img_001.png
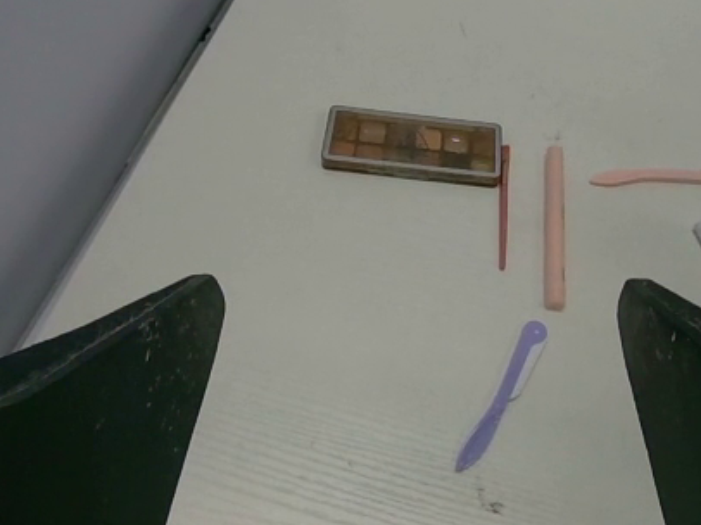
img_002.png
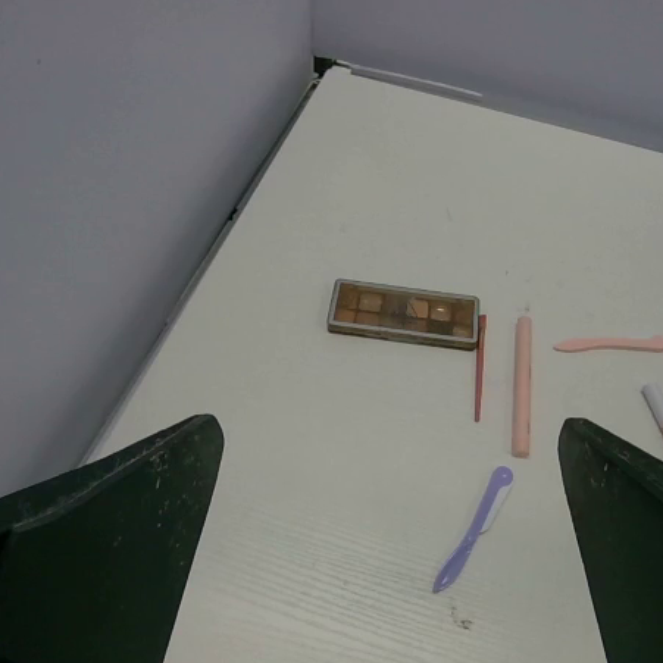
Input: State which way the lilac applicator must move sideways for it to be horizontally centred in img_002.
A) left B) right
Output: A
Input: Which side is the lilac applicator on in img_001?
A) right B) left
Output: A
